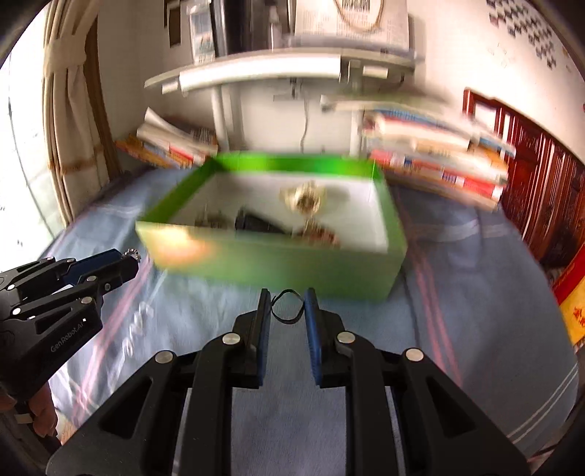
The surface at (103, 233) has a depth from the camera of 0.329 meters.
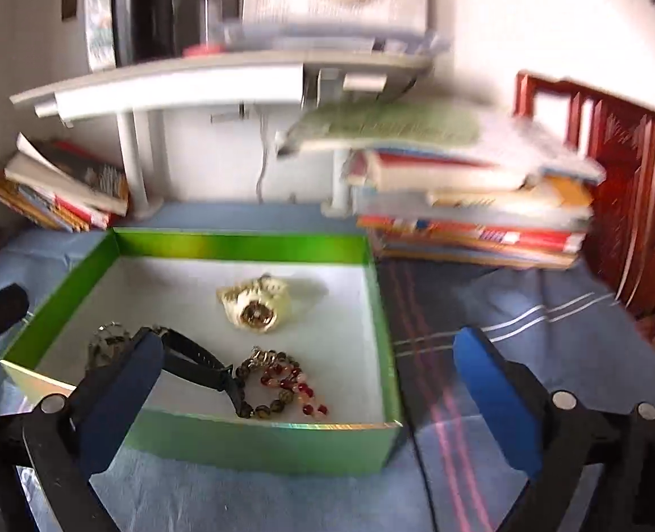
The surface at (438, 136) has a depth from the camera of 0.311 meters.
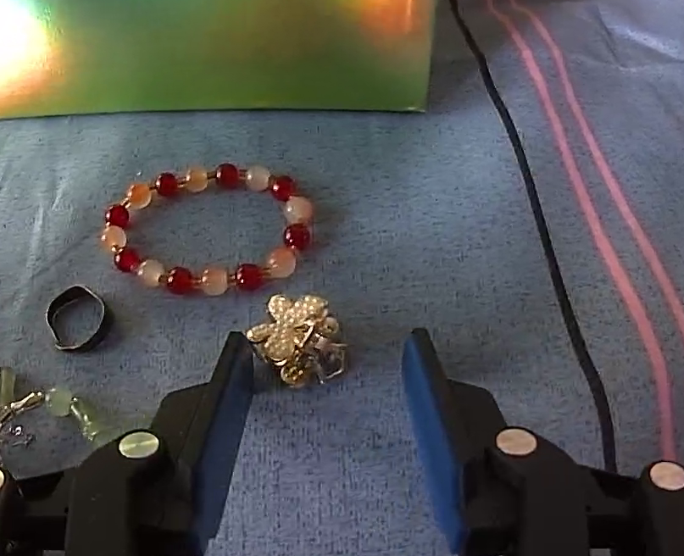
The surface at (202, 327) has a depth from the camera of 0.139 meters.
